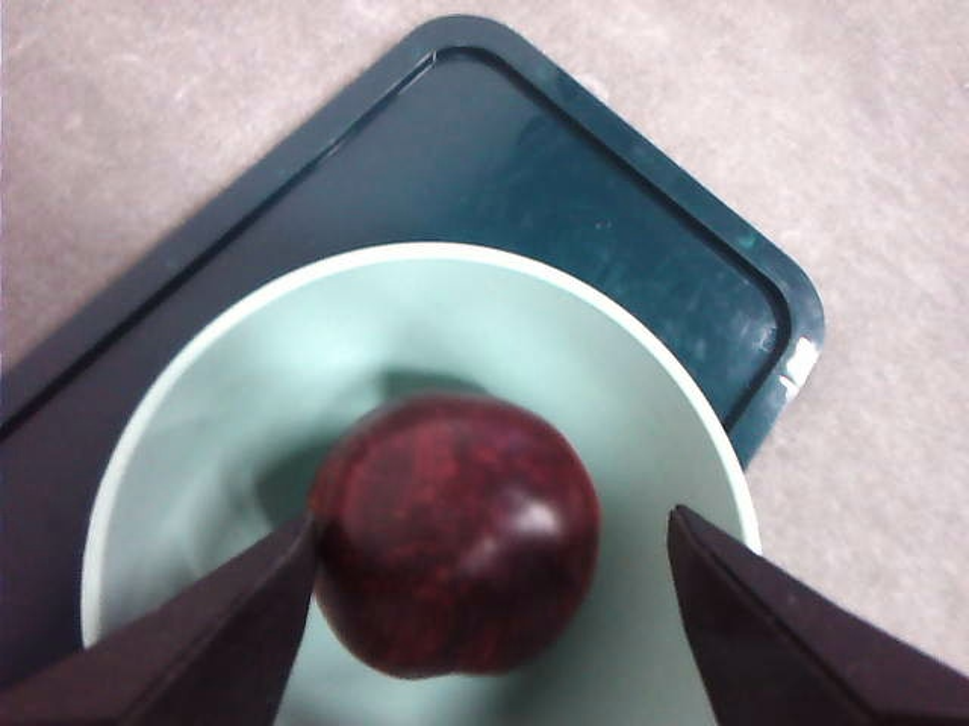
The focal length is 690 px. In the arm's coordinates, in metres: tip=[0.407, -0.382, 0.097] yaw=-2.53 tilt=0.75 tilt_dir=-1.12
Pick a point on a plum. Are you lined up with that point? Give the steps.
Plum: pixel (453, 531)
Spot straight below the gripper: (501, 529)
Offset right in the image: about -0.009 m
Offset up in the image: about -0.001 m
Image right, in the arm's axes = (cos(yaw), sin(yaw)) = (cos(-2.53), sin(-2.53)) = (-0.819, -0.574)
Image up, in the arm's axes = (-sin(yaw), cos(yaw)) = (0.574, -0.819)
Move = offset right * image right + offset up * image up = -0.009 * (-0.819, -0.574) + (-0.001) * (0.574, -0.819) = (0.007, 0.006) m
Goal = tip + move = (0.407, -0.382) + (0.007, 0.006) = (0.414, -0.376) m
Distance to move = sqrt(0.007^2 + 0.006^2) = 0.009 m
Lined up (within 0.02 m)? 0.009 < 0.02, so yes
